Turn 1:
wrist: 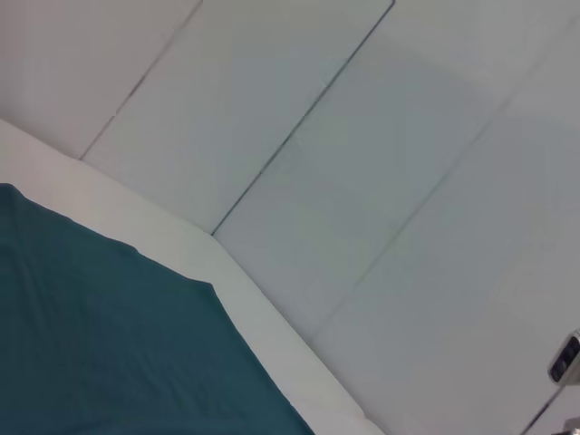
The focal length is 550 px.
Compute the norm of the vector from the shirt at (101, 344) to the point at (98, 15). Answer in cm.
Approx. 62.2 cm
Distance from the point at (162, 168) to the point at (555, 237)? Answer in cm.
Approx. 74.9 cm
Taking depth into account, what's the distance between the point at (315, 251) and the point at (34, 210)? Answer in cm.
Approx. 62.5 cm
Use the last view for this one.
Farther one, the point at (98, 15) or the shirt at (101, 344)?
The point at (98, 15)
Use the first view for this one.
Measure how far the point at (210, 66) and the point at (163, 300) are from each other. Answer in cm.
Approx. 54.9 cm
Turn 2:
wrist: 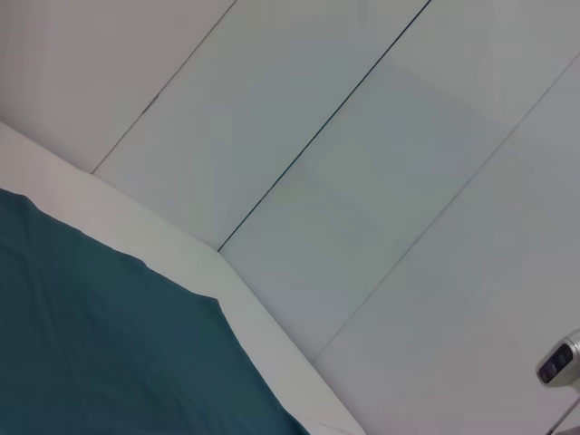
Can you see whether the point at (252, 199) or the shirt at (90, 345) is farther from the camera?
The point at (252, 199)
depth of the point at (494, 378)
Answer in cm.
Approx. 90.2 cm
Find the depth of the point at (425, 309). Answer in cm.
Approx. 101.3 cm
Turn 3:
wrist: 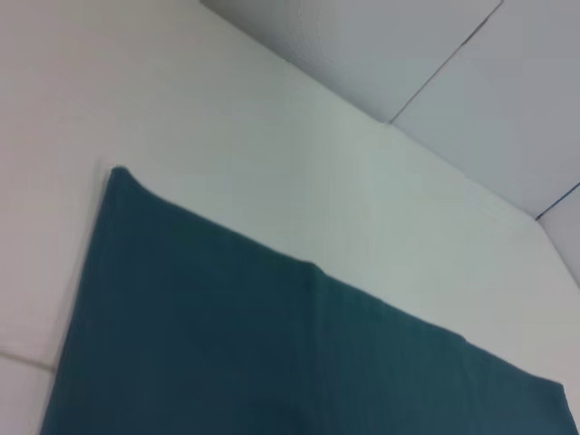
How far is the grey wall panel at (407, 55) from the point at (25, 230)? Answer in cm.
Approx. 62.7 cm
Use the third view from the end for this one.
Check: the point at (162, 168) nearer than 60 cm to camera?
No
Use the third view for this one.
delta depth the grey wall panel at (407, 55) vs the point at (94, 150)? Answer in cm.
Approx. 39.1 cm
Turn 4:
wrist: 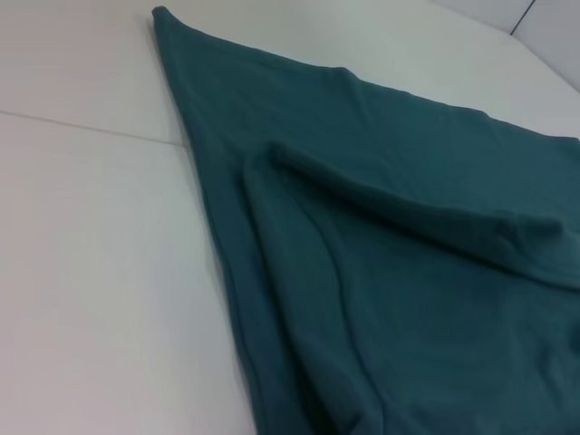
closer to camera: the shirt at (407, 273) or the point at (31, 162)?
The point at (31, 162)
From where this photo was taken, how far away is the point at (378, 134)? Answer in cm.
Approx. 46.3 cm
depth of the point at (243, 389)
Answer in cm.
Approx. 22.1 cm
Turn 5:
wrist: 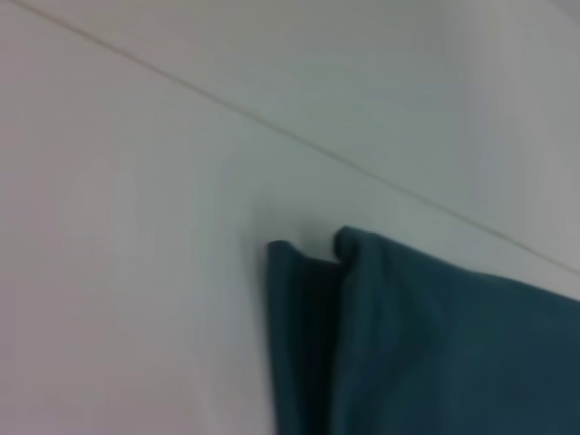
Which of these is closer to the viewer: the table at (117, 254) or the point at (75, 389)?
The point at (75, 389)
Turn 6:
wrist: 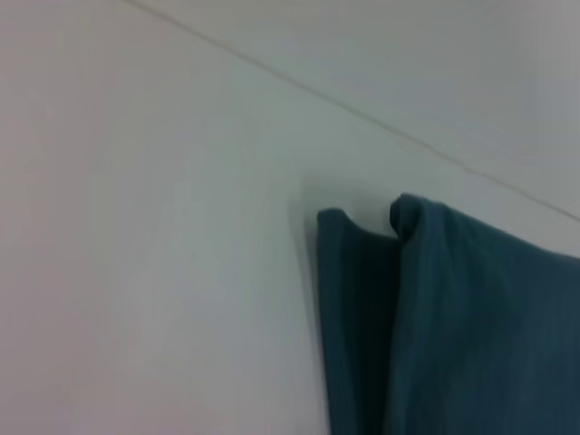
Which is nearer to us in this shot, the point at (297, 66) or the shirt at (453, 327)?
The shirt at (453, 327)
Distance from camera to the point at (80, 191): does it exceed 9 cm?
Yes
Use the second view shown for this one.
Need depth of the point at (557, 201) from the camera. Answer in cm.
Approx. 95.5 cm
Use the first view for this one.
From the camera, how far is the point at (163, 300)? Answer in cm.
Approx. 71.7 cm
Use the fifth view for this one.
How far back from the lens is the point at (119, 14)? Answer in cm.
Approx. 30.3 cm
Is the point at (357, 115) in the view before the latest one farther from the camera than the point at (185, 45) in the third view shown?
No
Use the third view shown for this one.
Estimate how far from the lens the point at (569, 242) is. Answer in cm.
Approx. 98.8 cm
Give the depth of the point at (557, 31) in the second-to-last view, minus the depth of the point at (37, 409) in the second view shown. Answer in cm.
42.8 cm
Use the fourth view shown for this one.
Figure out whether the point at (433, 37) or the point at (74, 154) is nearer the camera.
The point at (74, 154)
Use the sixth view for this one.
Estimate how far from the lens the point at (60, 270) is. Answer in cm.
Approx. 18.5 cm
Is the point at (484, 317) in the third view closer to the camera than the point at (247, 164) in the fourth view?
No
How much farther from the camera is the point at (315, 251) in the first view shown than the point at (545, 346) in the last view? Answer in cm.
88.5 cm
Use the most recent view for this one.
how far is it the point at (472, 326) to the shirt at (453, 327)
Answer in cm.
Approx. 1.3 cm
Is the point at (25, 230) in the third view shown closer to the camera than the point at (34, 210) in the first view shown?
Yes
